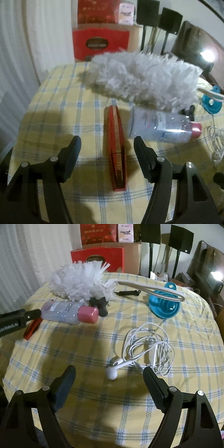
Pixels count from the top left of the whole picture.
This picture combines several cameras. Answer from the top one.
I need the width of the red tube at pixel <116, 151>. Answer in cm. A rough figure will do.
Maybe 2 centimeters.

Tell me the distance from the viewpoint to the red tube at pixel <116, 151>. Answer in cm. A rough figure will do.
Estimated at 11 centimeters.

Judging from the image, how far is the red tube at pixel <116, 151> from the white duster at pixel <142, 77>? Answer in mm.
Somewhere around 107 millimeters.

